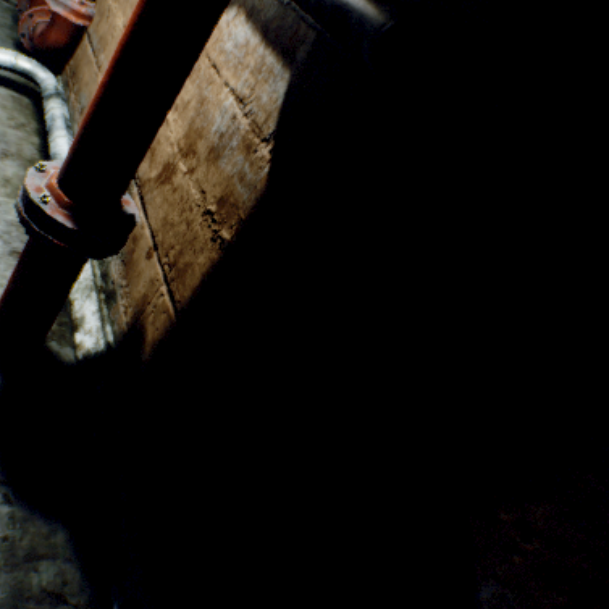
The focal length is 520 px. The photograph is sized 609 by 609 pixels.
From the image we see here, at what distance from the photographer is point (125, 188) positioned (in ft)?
5.22

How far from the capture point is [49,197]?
1.50 metres

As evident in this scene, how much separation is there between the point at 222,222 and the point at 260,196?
199 mm

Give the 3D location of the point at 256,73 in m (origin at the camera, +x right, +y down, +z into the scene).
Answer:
(-0.17, -0.77, 1.60)

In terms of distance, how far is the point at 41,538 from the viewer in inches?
64.7

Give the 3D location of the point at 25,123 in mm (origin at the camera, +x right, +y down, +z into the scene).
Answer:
(-1833, -1179, 3037)

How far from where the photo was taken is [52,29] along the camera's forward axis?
120 inches

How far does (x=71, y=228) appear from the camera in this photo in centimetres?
150

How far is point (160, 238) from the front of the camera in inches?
75.9

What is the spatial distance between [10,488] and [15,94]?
108 inches

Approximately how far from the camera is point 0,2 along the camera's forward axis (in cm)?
405

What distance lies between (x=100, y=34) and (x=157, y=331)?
2.15 metres

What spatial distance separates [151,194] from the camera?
204cm

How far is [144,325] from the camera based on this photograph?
1.93 meters

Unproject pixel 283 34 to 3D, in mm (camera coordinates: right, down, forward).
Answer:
(-73, -851, 1516)

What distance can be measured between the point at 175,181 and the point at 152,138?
41cm
